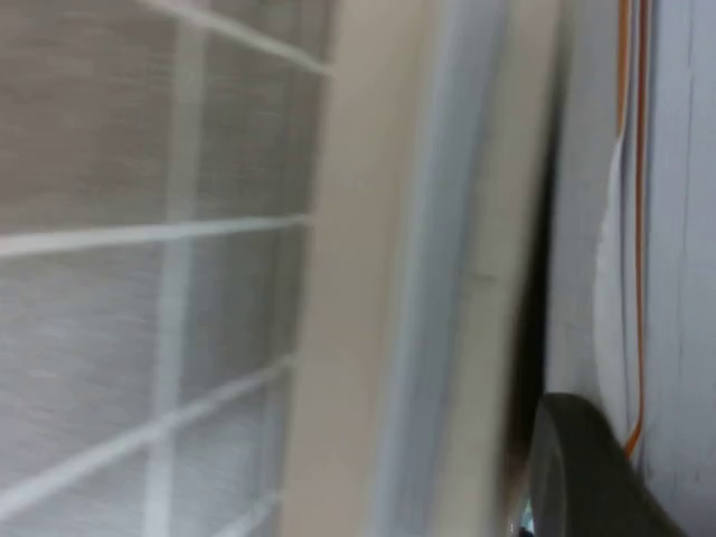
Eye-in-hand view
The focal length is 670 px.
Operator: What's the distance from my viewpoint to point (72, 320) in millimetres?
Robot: Around 126 millimeters.
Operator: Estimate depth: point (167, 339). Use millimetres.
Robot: Around 152 millimeters.
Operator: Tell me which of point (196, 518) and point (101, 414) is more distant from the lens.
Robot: Point (196, 518).
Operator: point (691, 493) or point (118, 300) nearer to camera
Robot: Point (691, 493).
